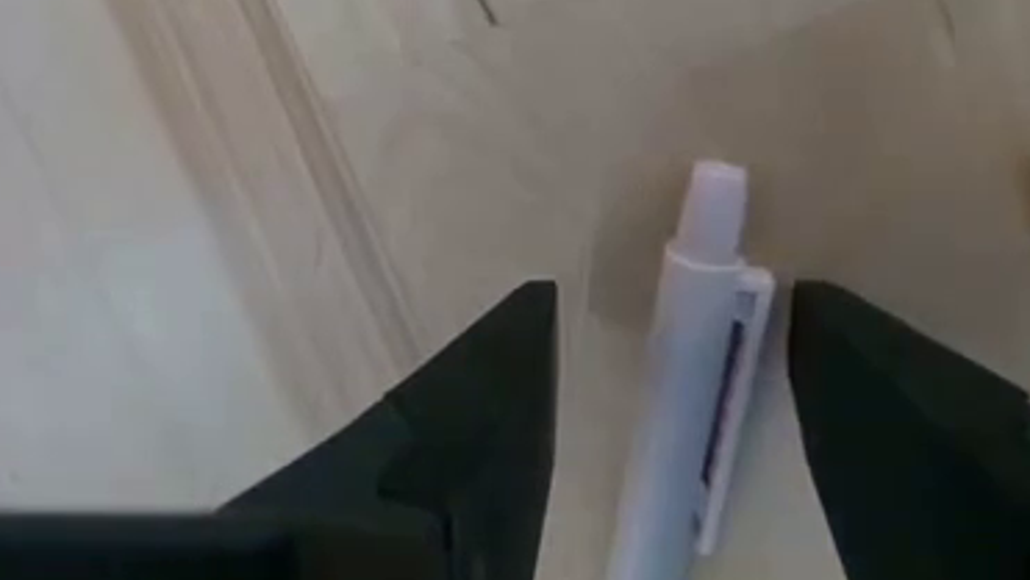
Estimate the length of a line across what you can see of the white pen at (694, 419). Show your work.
Real span ≈ 1.1 cm
Endpoints: (645, 411), (743, 428)
Apparent span = √((743 - 645)² + (428 - 411)²) = 99 px
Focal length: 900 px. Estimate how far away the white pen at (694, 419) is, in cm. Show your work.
Depth = focal length × real span / apparent span = 900 × 1.1 / 99 = 10.0 cm
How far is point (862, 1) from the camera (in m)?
0.088
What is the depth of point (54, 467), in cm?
12.6
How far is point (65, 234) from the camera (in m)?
0.117
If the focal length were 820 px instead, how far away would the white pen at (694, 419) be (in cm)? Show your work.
Depth = focal length × real span / apparent span = 820 × 1.1 / 99 = 9.1 cm
